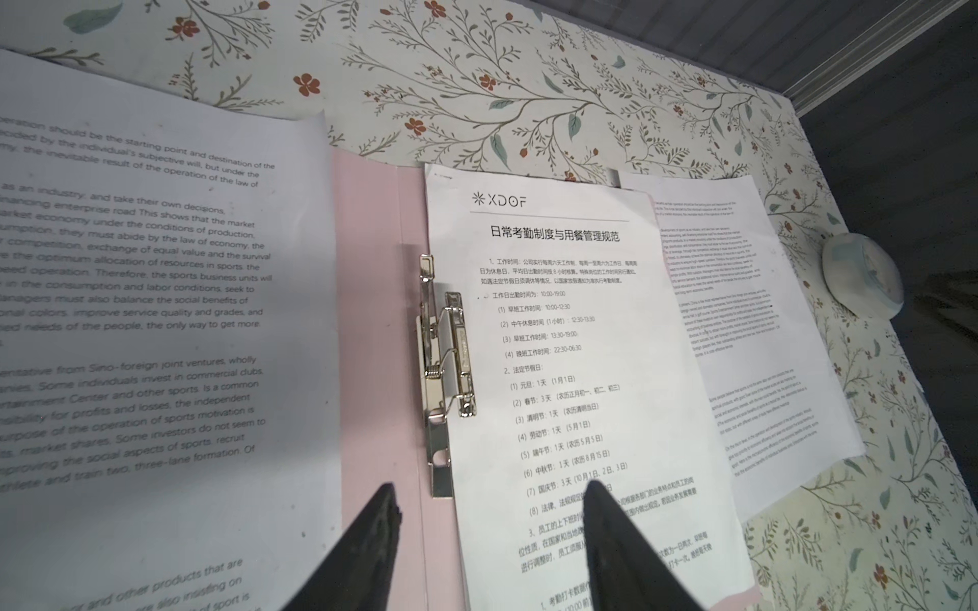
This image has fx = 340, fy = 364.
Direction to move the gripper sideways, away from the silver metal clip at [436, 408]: right.
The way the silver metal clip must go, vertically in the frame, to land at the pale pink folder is up.
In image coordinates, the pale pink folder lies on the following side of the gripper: left.
